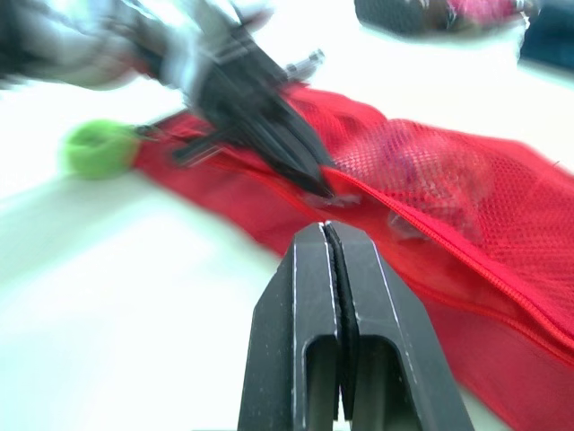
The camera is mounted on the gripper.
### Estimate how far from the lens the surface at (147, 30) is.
22.9cm

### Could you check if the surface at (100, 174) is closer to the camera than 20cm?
no

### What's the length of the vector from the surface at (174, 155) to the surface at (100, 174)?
9.1cm

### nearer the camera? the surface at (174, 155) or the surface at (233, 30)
the surface at (233, 30)

